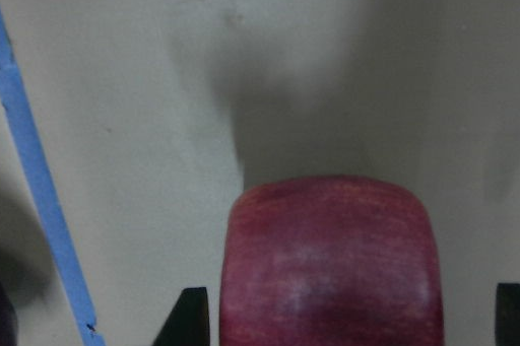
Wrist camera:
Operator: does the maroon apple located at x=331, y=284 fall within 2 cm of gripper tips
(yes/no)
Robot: no
